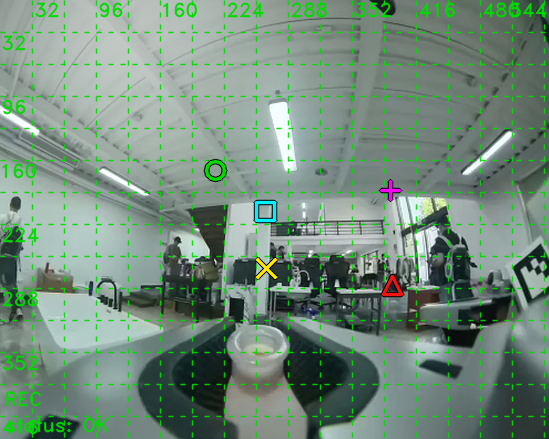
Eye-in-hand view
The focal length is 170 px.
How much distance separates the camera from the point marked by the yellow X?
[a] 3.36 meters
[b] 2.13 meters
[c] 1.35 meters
[a]
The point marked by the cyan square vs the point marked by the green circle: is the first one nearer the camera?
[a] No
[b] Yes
[a]
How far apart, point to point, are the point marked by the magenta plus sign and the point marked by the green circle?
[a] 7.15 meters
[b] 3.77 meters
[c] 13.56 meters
[b]
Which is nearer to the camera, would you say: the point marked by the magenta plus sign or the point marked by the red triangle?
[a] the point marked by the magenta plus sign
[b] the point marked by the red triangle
[a]
